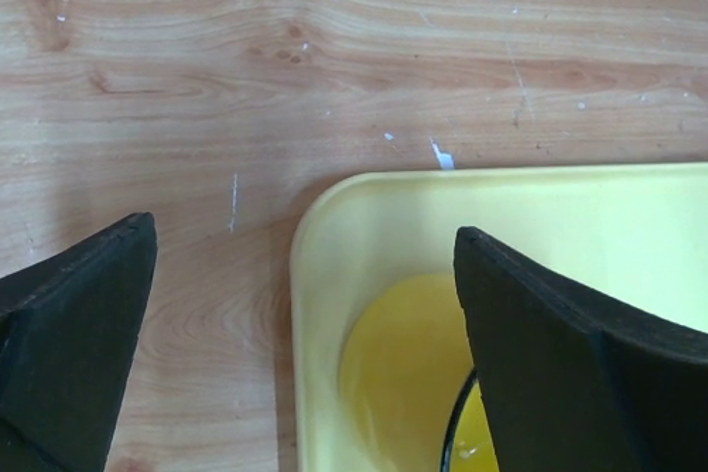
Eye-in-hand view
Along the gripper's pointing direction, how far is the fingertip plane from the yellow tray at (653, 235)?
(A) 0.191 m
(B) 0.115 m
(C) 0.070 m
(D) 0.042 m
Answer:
C
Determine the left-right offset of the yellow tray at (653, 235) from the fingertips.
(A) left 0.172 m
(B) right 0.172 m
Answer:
B
